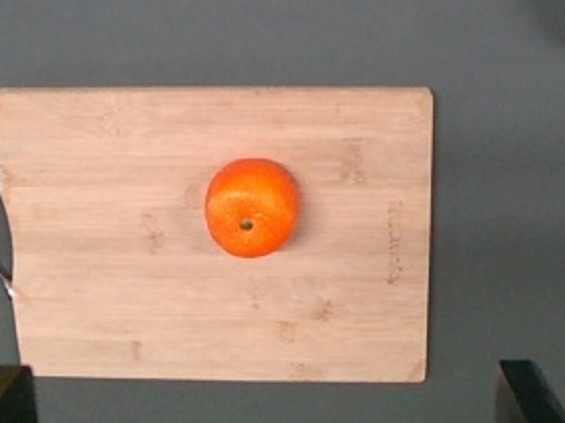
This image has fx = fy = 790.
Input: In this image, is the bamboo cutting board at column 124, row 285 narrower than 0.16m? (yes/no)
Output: No.
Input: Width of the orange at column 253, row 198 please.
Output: Roughly 0.066m.
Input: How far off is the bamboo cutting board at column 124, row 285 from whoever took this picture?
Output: Roughly 0.621m.
